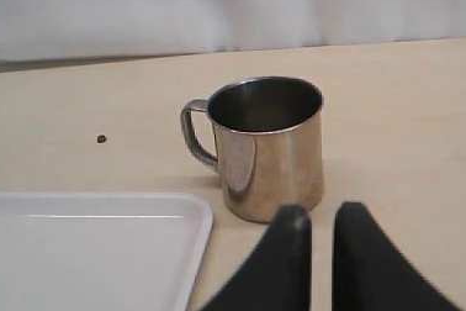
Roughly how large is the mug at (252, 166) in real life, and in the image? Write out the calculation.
True span ≈ 10.5 cm
Endpoints: (251, 78), (253, 220)
Span in the image = sqrt((253 - 251)^2 + (220 - 78)^2) = 142 px
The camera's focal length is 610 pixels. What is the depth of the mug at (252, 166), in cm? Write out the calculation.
Distance = focal length * true span / span in the image = 610 * 10.5 / 142 = 45.1 cm
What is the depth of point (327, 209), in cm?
44.4
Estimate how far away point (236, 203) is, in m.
0.44
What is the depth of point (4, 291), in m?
0.39
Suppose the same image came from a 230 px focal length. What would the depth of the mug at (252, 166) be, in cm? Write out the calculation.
Distance = focal length * true span / span in the image = 230 * 10.5 / 142 = 17.0 cm
